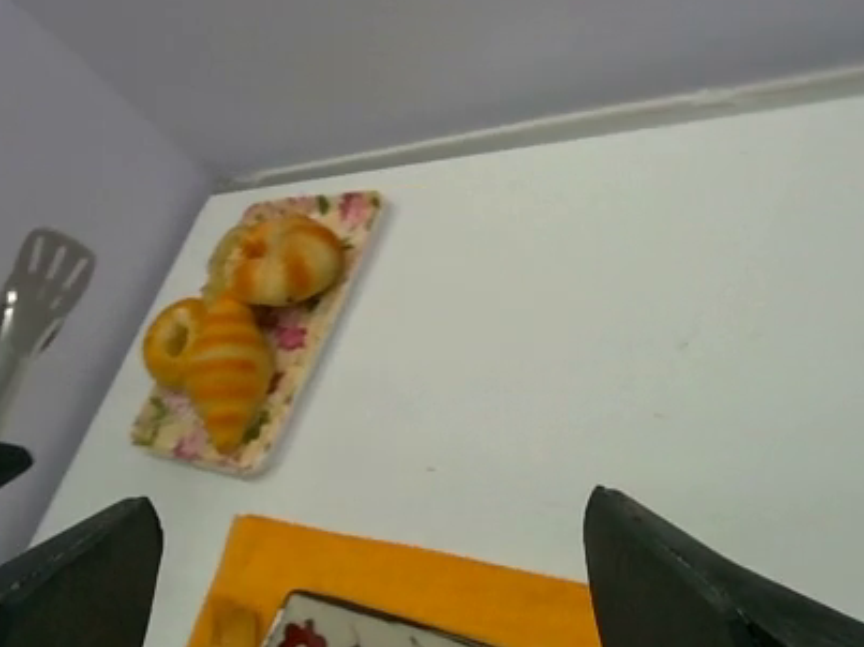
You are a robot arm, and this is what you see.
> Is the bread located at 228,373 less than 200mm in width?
Yes.
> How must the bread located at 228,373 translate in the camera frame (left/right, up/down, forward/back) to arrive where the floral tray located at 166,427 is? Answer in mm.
left: 82; down: 49; forward: 102
